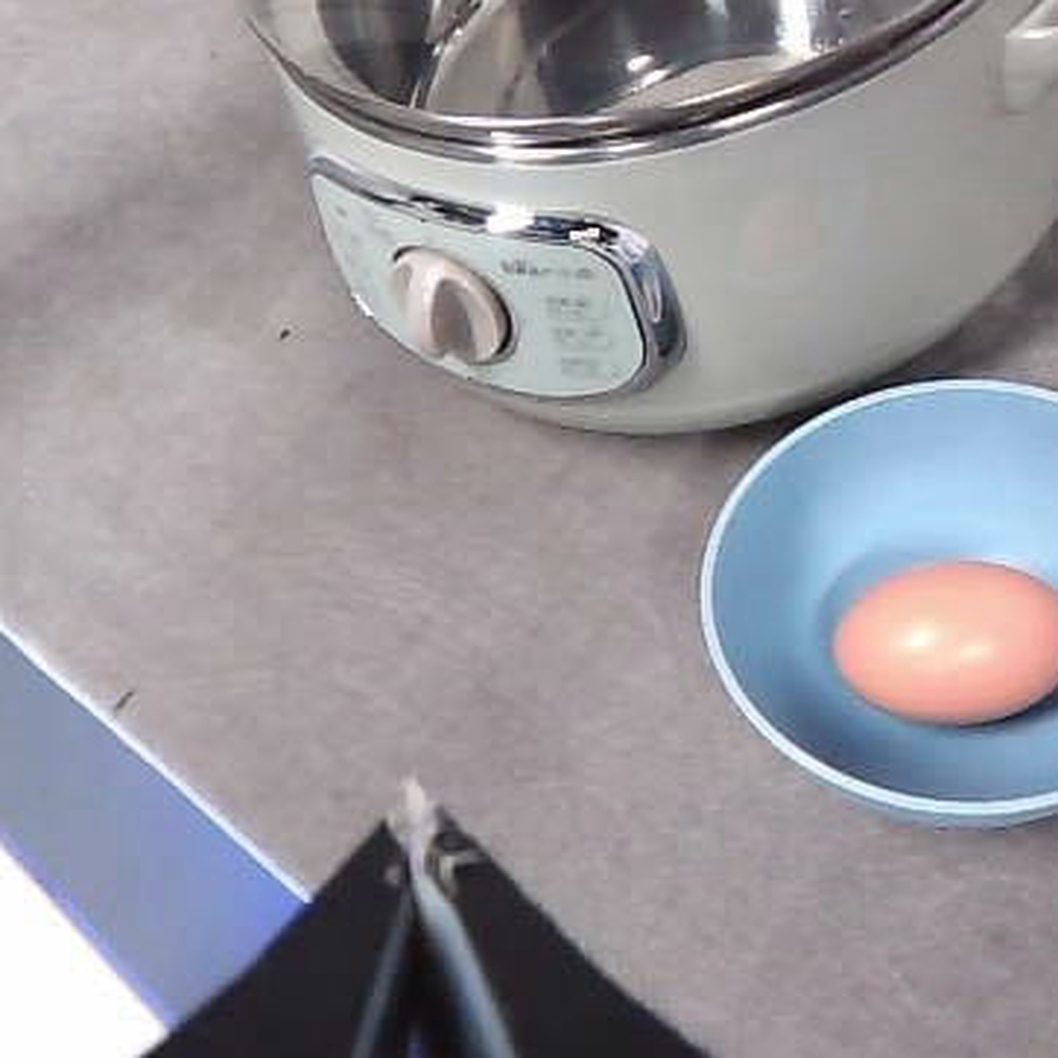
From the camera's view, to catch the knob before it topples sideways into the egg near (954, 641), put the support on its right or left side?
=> right
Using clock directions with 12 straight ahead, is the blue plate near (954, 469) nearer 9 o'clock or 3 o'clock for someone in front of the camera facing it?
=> 9 o'clock
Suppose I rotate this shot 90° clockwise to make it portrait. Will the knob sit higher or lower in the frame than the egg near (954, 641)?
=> higher
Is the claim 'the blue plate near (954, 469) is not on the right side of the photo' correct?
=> no
